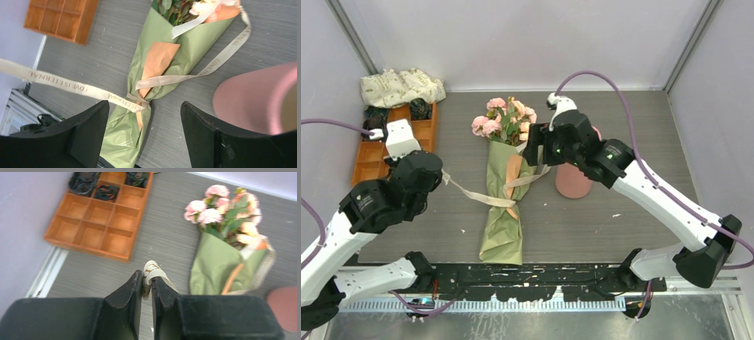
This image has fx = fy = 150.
**Question:** Roughly how much farther back than pixel 195,122 is pixel 148,143, in cm?
**Answer:** 31.3 centimeters

**Question:** How far off is pixel 81,100 from whoever took this picture, in cm?
**Answer:** 50.4 centimeters

**Question:** I need the actual distance from pixel 195,122 to pixel 81,100, not the on-screen one. [cm]
**Answer:** 47.2 centimeters

**Question:** Is the separation between pixel 152,115 and the camera under 20 centimeters?
**Answer:** nope

